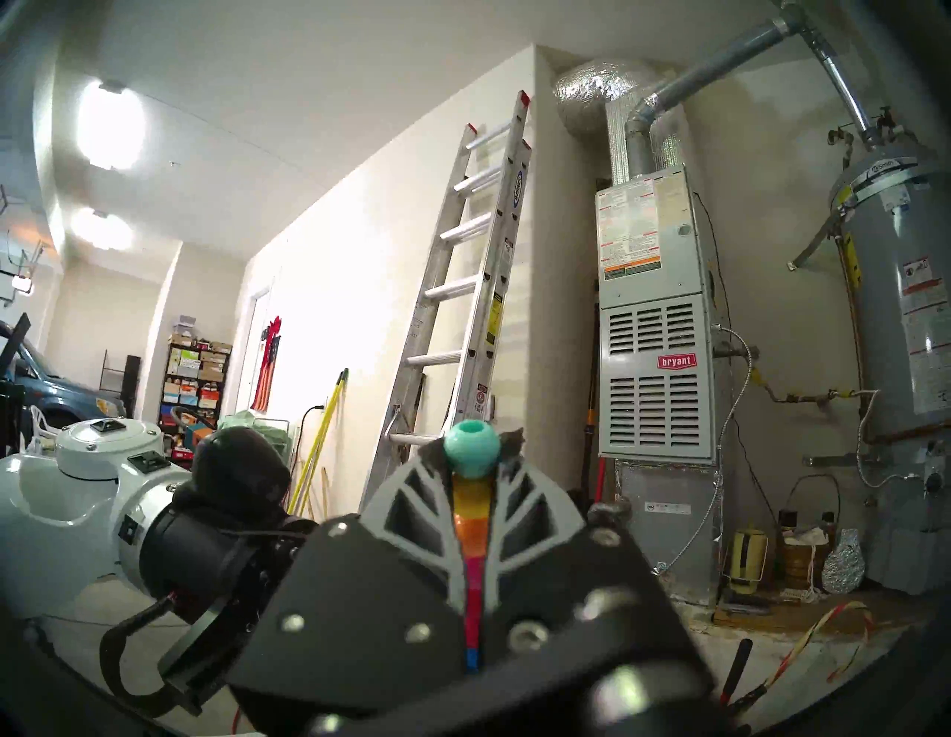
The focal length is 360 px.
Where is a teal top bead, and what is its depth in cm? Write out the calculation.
Position in the image: (470, 444)
Endpoints: (462, 421), (484, 475)
Span in pixels = sqrt((484 - 462)^2 + (475 - 421)^2) = 58 px
Physical span ≈ 1.6 cm
Depth = focal length * physical span / span in pixels = 360 * 1.6 / 58 = 9.9 cm
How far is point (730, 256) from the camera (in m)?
1.649
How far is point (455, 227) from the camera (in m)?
1.734
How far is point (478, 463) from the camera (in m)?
0.096
